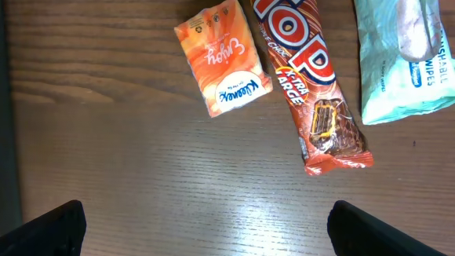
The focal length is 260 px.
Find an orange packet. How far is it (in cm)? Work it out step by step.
Pixel: (213, 34)
Opposite edges: (204, 9), (243, 104)
Size in the image = √((243 − 204)² + (104 − 9)²) = 103 px
Actual size ≈ 7.4 cm
Distance = focal length × actual size / size in the image = 260 × 7.4 / 103 = 18.7 cm
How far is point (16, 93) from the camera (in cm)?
24.4
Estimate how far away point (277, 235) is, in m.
0.237
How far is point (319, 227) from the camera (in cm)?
22.9
